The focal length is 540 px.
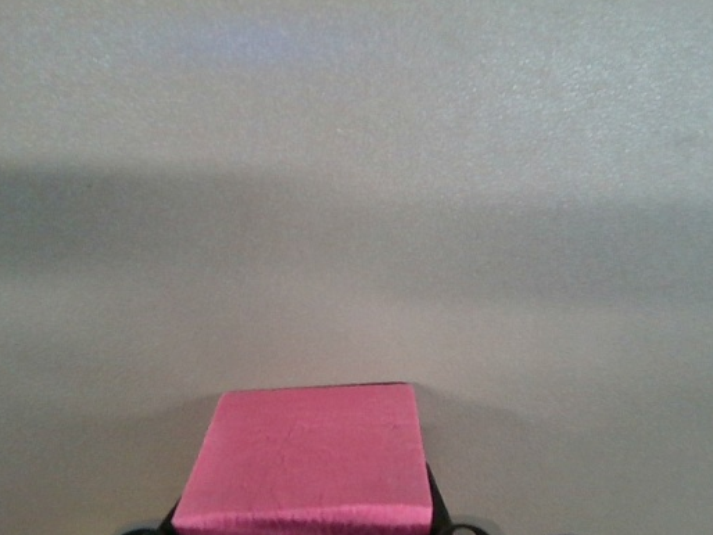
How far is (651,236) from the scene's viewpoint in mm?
161

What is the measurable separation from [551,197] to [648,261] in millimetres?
37

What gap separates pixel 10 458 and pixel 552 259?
18.3cm

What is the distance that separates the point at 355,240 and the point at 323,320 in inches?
1.04

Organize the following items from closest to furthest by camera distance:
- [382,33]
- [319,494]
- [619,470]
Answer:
[319,494] → [382,33] → [619,470]

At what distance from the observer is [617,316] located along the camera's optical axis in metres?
0.166

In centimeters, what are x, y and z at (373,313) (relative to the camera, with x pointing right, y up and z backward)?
(0.5, -1.4, -16.3)

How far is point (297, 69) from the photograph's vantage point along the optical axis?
0.148 meters

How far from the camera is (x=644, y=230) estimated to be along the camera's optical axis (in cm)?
16.1

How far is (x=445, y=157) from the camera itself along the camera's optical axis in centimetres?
15.4

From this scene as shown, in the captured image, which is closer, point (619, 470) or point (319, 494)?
point (319, 494)

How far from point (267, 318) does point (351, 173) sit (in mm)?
50

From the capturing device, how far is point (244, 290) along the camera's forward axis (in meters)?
0.160

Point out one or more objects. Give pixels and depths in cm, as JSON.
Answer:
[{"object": "pink cube", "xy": [304, 485], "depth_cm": 11.7}]

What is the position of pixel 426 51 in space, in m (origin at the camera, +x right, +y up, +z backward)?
(0.019, 0.059, -0.148)

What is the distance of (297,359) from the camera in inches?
6.51

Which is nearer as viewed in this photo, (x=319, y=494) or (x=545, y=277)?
(x=319, y=494)

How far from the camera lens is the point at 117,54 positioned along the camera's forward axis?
14.5cm
